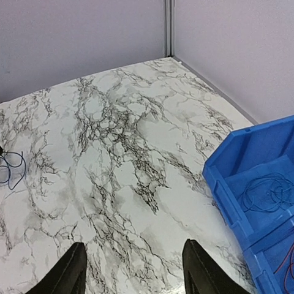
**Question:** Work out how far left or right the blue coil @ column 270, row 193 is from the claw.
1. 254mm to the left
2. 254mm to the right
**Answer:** 2

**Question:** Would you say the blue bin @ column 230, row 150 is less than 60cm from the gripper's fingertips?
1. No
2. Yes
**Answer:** 2

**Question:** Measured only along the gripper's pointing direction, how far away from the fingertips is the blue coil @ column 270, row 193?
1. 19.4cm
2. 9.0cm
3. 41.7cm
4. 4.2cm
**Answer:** 1

